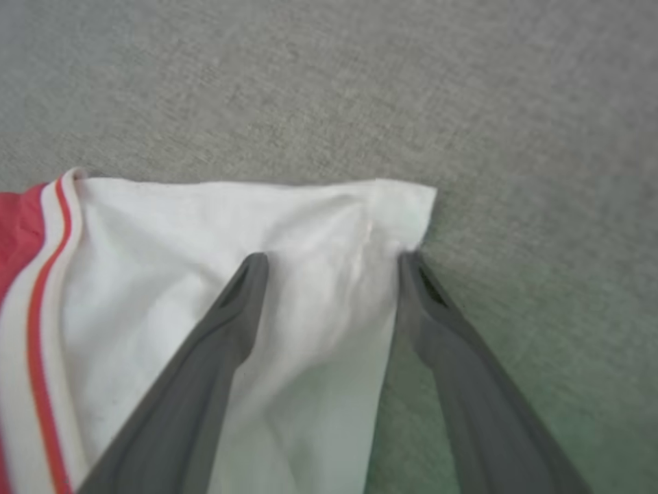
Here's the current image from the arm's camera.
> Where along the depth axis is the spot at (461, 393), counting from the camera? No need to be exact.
Approx. 3 inches
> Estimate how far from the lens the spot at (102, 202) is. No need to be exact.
Approx. 5 inches
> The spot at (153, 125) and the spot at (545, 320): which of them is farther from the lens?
The spot at (153, 125)
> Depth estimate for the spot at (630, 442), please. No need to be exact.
Approx. 3 inches
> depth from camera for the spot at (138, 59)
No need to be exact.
Approx. 5 inches
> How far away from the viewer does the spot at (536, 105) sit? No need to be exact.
Approx. 4 inches
